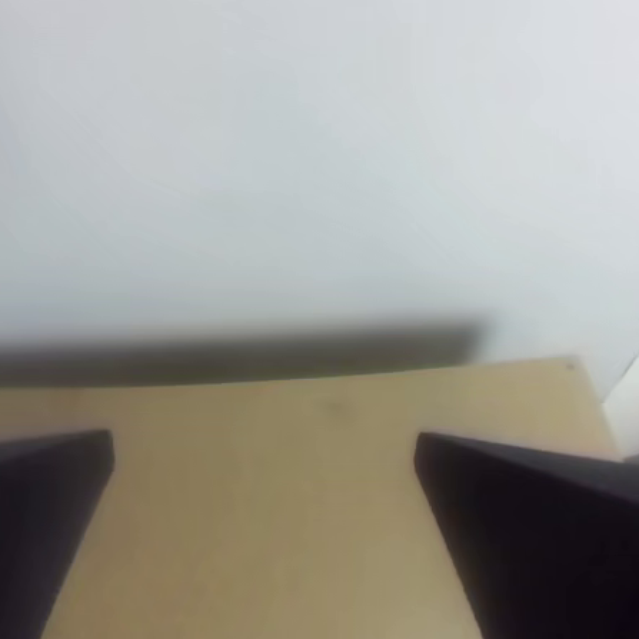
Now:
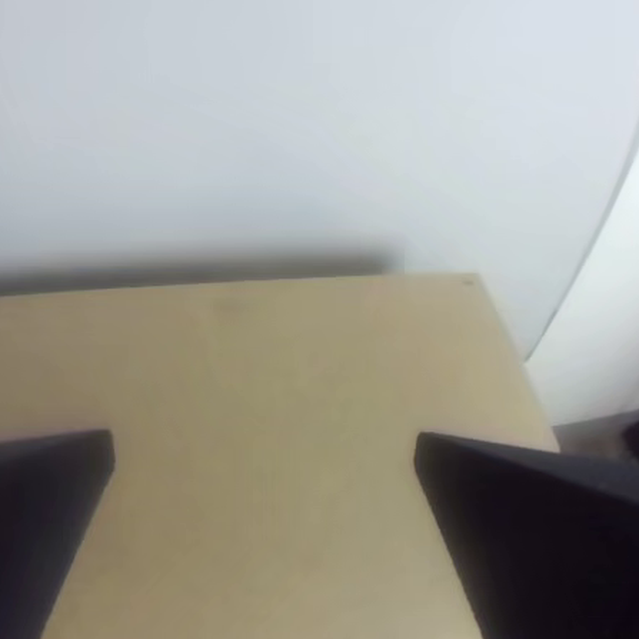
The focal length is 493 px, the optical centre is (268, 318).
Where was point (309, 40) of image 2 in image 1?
[424, 111]
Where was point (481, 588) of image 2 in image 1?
on the gripper
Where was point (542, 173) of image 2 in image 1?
[638, 237]
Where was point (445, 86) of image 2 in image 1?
[558, 157]
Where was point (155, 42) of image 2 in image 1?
[251, 110]
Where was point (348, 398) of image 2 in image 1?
hidden
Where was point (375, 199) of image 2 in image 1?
[477, 271]
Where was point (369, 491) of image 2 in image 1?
hidden
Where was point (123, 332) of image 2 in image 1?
[226, 434]
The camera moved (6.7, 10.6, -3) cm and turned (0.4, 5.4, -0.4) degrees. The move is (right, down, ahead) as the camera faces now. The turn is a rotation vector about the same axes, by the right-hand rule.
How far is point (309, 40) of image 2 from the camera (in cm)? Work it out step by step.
In image 1: (424, 111)
Lens distortion: too large to triangulate
Depth ≈ 47.3 cm
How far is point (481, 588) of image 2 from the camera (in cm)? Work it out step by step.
In image 1: it moves with the camera, so can't triangulate
Depth ≈ 7.4 cm
